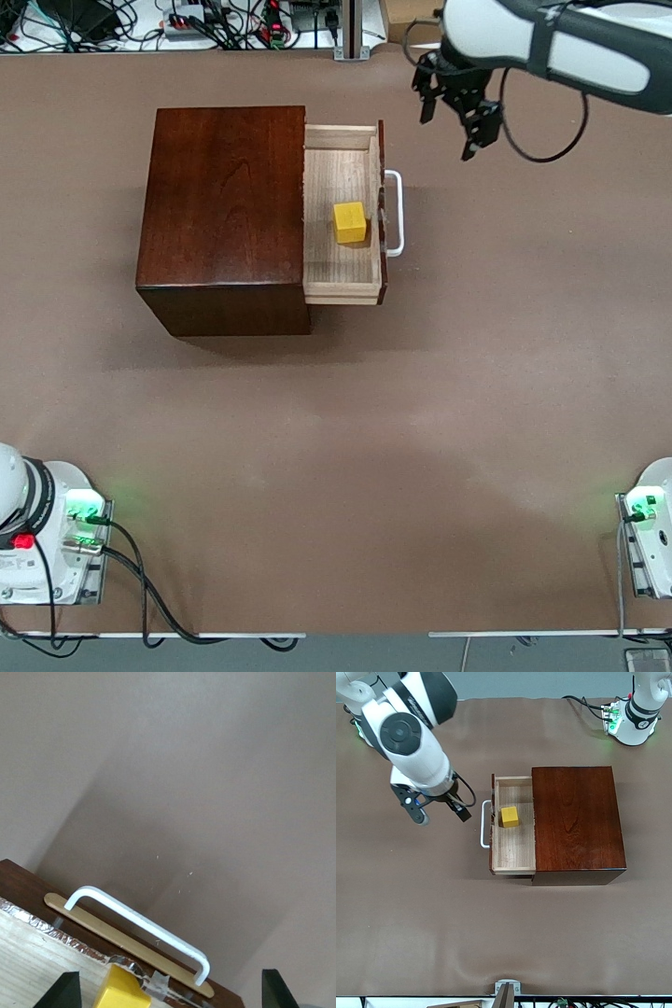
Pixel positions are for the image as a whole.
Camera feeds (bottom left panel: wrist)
L/R of the block located at <119, 1004> w.r.t. gripper = left
L/R of the handle located at <139, 923> w.r.t. gripper = left
the handle located at <139, 923> along-axis distance ahead of gripper = 14.7 cm
